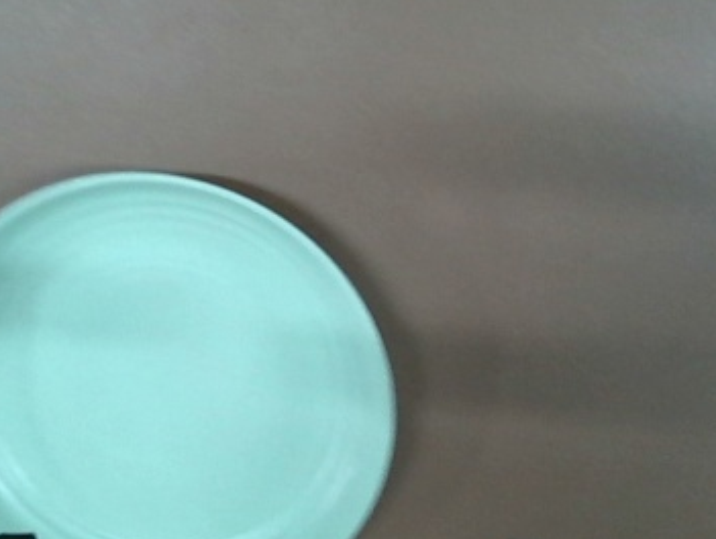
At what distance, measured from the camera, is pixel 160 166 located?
0.33 meters

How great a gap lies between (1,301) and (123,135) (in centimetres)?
8.8

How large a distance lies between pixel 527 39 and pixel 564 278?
99 mm

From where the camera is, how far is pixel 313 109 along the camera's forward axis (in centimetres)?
32.0

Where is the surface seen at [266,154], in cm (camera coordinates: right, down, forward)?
(-3.8, -4.7, 32.4)

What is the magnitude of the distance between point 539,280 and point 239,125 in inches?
5.56

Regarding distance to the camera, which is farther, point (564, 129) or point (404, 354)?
point (404, 354)

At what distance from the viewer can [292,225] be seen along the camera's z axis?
33.1 centimetres

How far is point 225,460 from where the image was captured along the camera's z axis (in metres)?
0.35

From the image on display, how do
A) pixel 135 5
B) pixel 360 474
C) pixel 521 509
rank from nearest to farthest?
pixel 135 5
pixel 360 474
pixel 521 509

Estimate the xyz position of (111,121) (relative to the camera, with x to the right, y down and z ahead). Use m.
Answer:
(-0.101, -0.061, 0.320)

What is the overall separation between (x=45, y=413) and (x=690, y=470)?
0.953ft

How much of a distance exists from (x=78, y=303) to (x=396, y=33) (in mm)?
173

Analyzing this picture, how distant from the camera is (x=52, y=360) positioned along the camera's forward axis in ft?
1.11

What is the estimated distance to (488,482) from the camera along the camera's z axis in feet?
1.18

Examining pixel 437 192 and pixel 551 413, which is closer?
pixel 437 192

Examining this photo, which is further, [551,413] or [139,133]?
[551,413]

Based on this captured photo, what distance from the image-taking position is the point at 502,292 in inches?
13.37

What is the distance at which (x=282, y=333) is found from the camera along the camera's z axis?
0.34 meters

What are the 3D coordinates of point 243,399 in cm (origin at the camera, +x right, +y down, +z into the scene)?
(-5.0, 5.7, 34.3)

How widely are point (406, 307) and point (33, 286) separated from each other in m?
0.16

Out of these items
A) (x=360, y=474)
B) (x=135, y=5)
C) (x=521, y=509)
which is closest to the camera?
(x=135, y=5)

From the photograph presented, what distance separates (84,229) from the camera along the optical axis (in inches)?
12.62
